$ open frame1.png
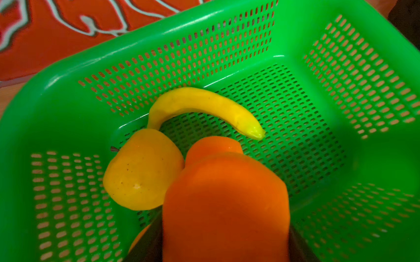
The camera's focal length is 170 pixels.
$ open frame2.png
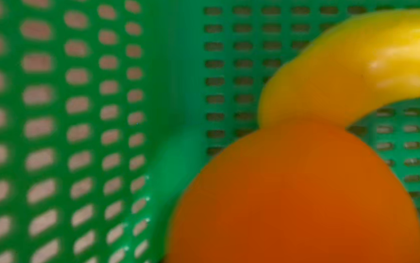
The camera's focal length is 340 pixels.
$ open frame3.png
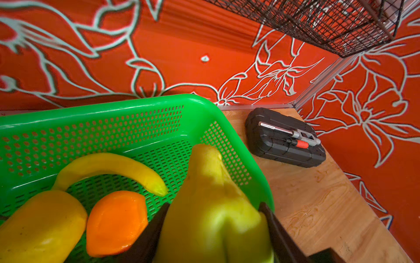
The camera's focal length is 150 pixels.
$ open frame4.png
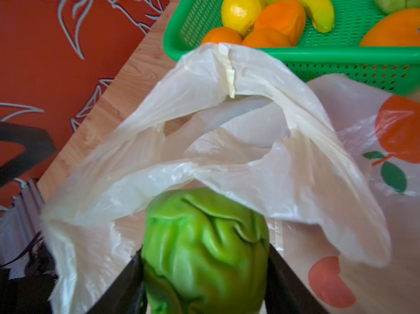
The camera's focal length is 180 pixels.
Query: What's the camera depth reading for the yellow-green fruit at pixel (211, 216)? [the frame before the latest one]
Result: Its depth is about 6.4 cm.
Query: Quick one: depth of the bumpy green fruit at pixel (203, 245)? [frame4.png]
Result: It's 6.9 cm away.
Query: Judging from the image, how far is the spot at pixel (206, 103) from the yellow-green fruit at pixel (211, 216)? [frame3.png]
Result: That's roughly 26.3 cm.
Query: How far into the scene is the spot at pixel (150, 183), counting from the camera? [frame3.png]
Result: It's about 24.3 cm away.
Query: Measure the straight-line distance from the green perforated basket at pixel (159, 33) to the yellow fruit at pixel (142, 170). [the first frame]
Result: That's roughly 13.1 cm.
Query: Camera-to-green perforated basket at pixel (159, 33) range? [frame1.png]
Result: I'd say 17.4 cm.
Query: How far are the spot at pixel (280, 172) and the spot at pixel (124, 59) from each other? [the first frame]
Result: That's roughly 22.0 cm.
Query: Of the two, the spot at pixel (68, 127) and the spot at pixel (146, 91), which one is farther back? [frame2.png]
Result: The spot at pixel (146, 91), it's more distant.
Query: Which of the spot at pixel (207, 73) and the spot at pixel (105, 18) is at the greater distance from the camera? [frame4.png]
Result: The spot at pixel (105, 18) sits farther back.
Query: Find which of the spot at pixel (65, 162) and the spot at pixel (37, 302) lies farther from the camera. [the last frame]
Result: I'd go with the spot at pixel (65, 162).
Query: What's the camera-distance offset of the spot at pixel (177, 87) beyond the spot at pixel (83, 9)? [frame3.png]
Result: The spot at pixel (177, 87) is farther by 17.0 cm.
